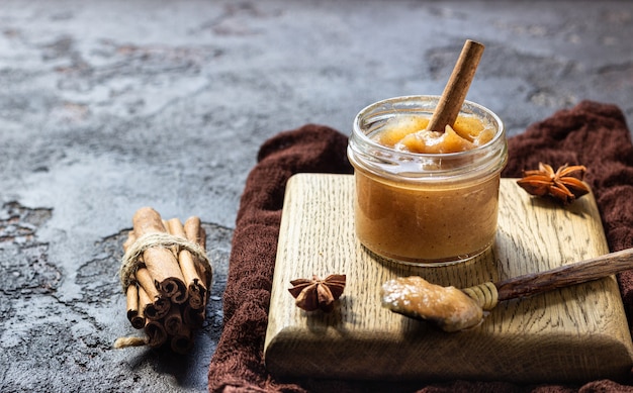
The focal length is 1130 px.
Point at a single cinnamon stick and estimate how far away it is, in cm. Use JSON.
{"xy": [456, 87], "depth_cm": 56.1}
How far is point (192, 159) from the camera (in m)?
0.81
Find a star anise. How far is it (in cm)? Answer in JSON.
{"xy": [555, 182], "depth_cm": 62.6}
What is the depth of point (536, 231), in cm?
59.7
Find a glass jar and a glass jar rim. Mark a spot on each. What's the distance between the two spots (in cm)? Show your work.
Glass jar: pixel (425, 189), depth ≈ 53.7 cm
Glass jar rim: pixel (423, 162), depth ≈ 53.2 cm
Offset in the image plane ≈ 1.3 cm
Depth offset = 53.7 - 53.2 = 0.5 cm
Total distance = √(offset in the image plane² + depth offset²) = √(1.3² + 0.5²) = 1.4 cm
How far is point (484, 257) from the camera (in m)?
0.57
